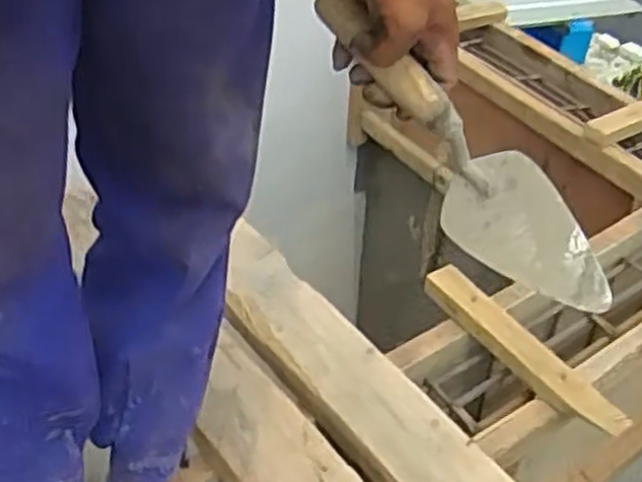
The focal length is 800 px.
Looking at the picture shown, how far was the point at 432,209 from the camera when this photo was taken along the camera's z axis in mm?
2203

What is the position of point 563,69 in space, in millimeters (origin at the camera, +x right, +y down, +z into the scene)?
(554, -392, 1766)

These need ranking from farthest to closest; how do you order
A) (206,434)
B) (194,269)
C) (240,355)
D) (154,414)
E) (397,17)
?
(240,355)
(206,434)
(154,414)
(194,269)
(397,17)

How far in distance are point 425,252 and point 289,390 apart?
51.02 inches

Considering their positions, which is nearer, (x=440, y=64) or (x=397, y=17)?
(x=397, y=17)

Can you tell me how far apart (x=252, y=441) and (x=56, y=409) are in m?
0.306

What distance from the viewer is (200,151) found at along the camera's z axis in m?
0.598

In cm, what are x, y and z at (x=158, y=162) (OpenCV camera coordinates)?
(-11.7, -5.7, 59.8)

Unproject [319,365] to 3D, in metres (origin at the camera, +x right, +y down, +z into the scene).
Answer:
(0.001, 0.156, 1.021)

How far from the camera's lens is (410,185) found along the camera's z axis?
225.9cm

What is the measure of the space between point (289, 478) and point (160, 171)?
42.9cm

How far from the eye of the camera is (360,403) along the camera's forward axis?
98.1 centimetres

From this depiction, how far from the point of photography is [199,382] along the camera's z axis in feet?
2.599

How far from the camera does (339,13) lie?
550mm

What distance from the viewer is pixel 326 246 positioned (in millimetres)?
2221

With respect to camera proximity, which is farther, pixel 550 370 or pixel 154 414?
pixel 550 370

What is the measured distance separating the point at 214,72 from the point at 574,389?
0.669 meters

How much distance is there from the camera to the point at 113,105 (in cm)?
57.6

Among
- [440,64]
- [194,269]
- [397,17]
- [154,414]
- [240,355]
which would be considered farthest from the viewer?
[240,355]

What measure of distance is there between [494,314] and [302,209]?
107.1cm

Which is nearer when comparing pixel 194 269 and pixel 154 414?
pixel 194 269

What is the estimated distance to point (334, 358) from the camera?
1.036 metres

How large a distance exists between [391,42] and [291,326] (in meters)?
0.619
